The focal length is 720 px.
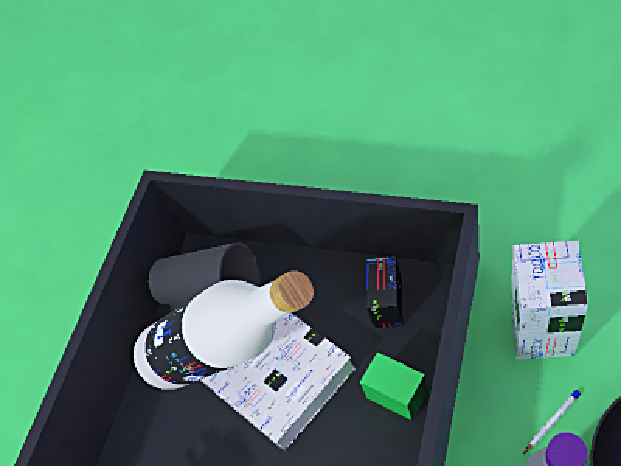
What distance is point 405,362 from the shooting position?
816mm

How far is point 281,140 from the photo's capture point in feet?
3.406

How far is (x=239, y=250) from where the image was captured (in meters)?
0.857

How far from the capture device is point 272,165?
101.8 cm

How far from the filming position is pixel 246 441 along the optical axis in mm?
809

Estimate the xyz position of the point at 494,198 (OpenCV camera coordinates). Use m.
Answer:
(0.237, -0.046, 0.912)

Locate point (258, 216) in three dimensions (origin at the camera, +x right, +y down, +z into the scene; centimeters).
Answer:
(-6.2, -2.0, 89.5)

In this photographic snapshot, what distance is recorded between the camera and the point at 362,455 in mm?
770

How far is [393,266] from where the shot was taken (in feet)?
2.698

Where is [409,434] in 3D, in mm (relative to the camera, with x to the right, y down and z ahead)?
(107, 221, 770)

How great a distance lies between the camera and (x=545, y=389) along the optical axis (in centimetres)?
76.4

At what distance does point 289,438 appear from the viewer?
0.786m
